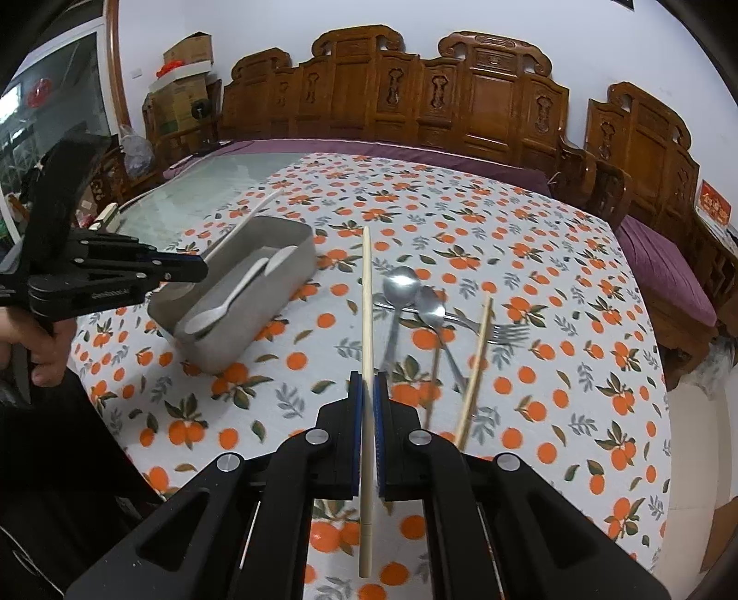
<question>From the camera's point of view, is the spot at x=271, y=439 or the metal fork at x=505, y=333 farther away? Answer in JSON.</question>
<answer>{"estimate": "metal fork at x=505, y=333"}</answer>
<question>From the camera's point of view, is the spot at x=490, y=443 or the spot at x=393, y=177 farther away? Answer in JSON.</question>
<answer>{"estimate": "spot at x=393, y=177"}</answer>
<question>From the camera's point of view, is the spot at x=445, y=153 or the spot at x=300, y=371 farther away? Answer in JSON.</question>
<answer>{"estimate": "spot at x=445, y=153"}</answer>
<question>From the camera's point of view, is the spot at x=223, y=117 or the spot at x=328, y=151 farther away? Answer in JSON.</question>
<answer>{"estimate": "spot at x=223, y=117"}</answer>
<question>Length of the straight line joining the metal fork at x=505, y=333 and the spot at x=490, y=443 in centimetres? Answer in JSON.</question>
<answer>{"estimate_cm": 12.7}</answer>
